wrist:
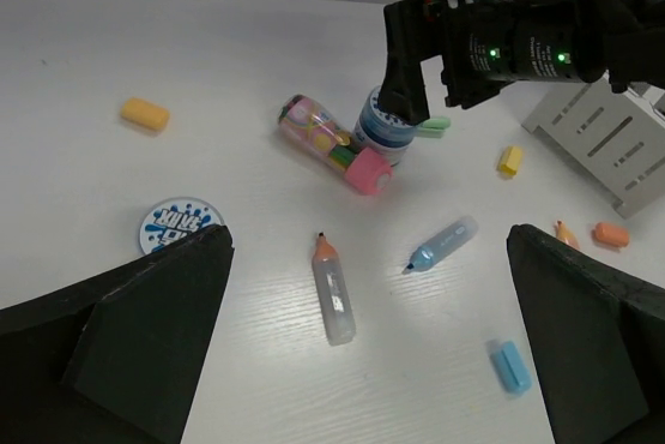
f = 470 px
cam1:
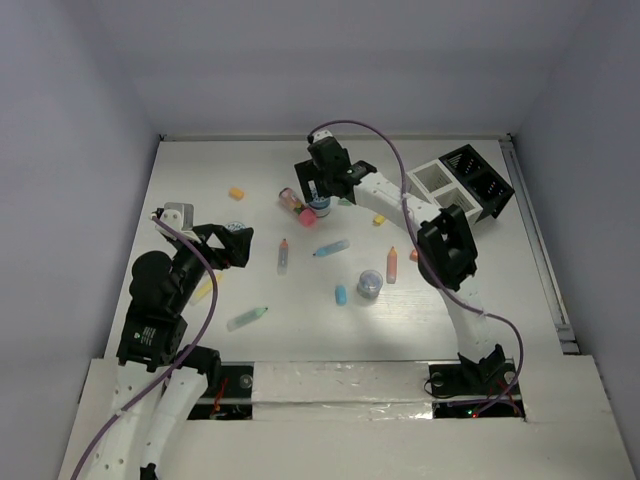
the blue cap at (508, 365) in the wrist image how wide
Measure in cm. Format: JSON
{"result_cm": 3}
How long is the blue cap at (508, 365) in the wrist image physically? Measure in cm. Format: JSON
{"result_cm": 4}
